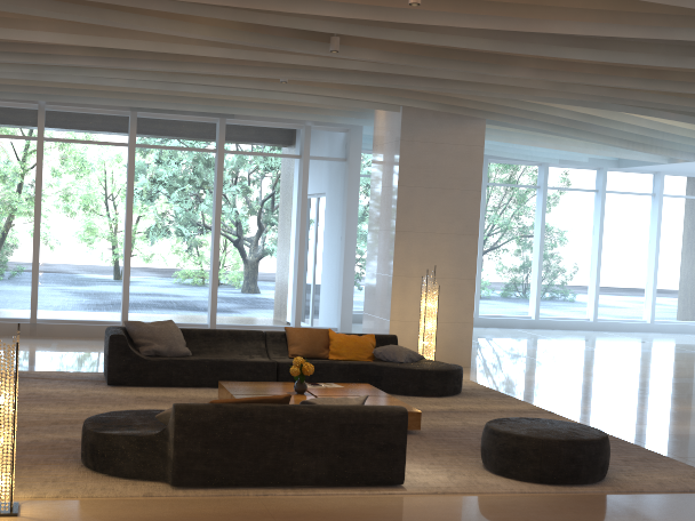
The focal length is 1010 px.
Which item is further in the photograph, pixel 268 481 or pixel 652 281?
pixel 652 281

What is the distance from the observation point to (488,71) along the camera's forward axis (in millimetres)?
10433

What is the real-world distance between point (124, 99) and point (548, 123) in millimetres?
6322

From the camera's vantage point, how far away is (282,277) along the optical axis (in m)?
16.4

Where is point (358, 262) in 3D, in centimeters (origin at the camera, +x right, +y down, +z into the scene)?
(22, 4, 2081)

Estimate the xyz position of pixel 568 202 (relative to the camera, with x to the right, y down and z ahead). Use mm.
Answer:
(4726, -1231, 22075)

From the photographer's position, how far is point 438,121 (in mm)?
14222

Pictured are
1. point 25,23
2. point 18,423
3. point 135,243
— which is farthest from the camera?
point 135,243

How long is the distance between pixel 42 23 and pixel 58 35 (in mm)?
205

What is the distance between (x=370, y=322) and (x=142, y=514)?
8.96 metres

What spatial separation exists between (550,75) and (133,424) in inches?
230

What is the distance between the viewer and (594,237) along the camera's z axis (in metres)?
22.2

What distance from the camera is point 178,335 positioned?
1157cm

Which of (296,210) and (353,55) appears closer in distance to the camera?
(353,55)

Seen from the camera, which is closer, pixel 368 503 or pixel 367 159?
pixel 368 503

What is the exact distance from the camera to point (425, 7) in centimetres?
806

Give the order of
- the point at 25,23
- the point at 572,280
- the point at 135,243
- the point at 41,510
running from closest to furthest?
the point at 41,510
the point at 25,23
the point at 135,243
the point at 572,280

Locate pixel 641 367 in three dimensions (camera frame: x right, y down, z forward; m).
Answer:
(4.48, 1.64, 15.73)

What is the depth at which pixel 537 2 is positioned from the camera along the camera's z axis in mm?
8091

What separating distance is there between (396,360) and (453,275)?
286 centimetres

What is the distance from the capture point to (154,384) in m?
10.9

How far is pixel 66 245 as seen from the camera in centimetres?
1543

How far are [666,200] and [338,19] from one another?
51.7 feet
